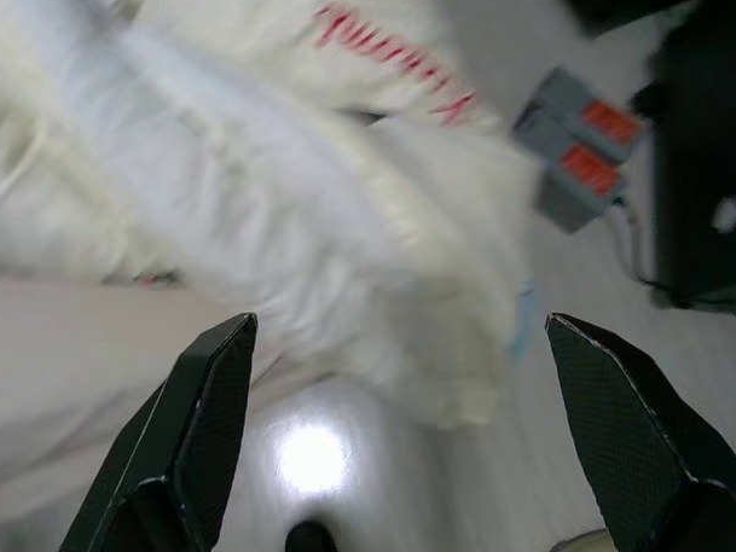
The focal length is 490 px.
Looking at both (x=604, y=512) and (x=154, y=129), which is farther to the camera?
(x=154, y=129)

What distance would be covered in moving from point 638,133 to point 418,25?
0.60 m

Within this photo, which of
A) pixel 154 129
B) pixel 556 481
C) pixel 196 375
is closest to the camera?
pixel 196 375

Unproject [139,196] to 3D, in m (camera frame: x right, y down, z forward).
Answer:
(-0.131, -0.046, 0.278)

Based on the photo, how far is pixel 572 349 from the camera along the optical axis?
4.04 inches

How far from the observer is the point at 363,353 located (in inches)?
12.78

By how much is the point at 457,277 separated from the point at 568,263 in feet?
2.00

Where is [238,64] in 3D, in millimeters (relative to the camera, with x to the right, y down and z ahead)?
(-96, -157, 358)

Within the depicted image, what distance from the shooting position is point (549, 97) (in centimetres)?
81.0

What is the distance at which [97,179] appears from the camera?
0.31 meters

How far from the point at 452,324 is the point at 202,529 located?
259mm

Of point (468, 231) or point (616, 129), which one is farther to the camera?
point (616, 129)

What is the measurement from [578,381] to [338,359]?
23.6cm

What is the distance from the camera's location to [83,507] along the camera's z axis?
0.212 feet

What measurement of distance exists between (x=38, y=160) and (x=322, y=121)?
0.17 meters

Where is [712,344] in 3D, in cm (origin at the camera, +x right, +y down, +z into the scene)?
(58.8, 11.8, 84.8)

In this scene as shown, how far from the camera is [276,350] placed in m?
0.37

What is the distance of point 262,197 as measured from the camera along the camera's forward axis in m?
0.29

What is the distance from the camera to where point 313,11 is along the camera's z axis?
1.212ft

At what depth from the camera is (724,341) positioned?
850 mm

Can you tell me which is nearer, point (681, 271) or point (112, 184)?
point (112, 184)

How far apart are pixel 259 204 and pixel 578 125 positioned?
0.69 meters

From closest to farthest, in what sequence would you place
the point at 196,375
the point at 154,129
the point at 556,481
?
the point at 196,375
the point at 154,129
the point at 556,481
